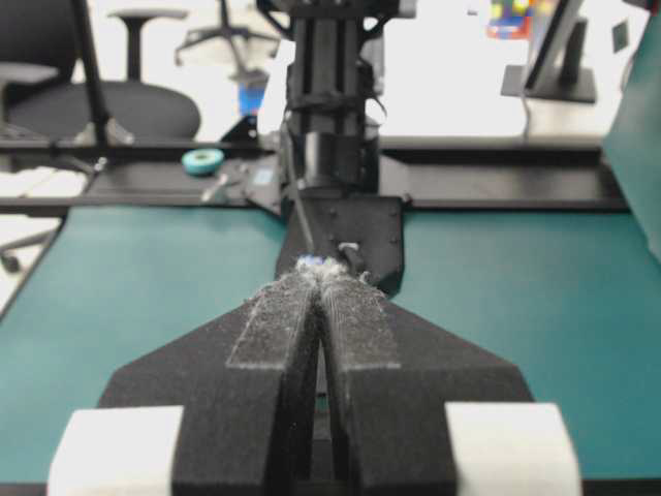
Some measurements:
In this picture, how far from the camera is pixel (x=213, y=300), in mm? Roughly 597 millimetres
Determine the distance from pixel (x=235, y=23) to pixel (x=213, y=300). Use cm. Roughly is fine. Roughly 291 centimetres
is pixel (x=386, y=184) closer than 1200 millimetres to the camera Yes
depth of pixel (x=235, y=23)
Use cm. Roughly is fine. Roughly 324 centimetres
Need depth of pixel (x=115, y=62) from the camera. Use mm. Roughly 2773 millimetres
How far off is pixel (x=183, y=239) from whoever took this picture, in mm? Roughly 695 millimetres
